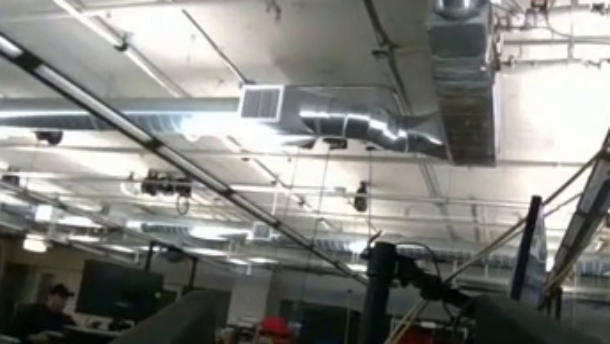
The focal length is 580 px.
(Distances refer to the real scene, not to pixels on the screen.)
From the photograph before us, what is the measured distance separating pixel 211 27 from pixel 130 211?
7.535ft

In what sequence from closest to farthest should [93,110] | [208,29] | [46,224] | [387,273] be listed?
[387,273] < [208,29] < [93,110] < [46,224]

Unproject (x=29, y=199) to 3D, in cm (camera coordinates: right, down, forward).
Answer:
(-236.0, 23.8, 485.7)

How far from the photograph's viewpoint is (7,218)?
15.748 ft

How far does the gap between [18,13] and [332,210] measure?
112.09 inches

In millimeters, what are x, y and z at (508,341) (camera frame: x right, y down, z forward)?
(32, 27, 89)

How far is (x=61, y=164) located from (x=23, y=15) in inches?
72.42

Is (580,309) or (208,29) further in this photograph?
(580,309)

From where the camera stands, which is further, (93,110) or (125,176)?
(125,176)

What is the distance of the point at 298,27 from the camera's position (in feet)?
10.476

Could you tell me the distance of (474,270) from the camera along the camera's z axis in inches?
185.65

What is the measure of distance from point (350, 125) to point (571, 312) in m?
2.583

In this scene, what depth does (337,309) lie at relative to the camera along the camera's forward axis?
15.113 ft

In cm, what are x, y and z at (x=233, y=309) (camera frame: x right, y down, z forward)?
(-58.7, 112.8, 462.4)

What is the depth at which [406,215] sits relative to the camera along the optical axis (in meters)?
5.167

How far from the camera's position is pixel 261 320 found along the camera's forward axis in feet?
14.978

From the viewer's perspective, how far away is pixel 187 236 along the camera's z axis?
4.923m

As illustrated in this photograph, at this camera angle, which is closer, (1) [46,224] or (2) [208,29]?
(2) [208,29]

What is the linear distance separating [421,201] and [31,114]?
10.474ft

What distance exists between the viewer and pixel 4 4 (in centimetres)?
334.8

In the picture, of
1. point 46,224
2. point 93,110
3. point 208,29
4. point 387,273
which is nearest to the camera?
point 387,273

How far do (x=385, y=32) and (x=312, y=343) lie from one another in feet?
8.230

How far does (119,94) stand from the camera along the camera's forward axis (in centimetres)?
407.5
